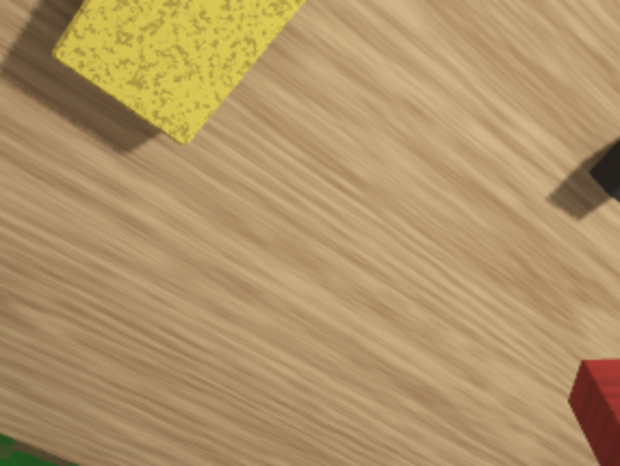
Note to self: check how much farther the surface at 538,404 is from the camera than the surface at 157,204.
0.117 m

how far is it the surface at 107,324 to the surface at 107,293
0.023 m

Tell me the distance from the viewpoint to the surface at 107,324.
0.400 m

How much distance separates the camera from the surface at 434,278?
0.406 m

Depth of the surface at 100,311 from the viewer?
0.394 m

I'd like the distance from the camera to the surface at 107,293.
0.388 m

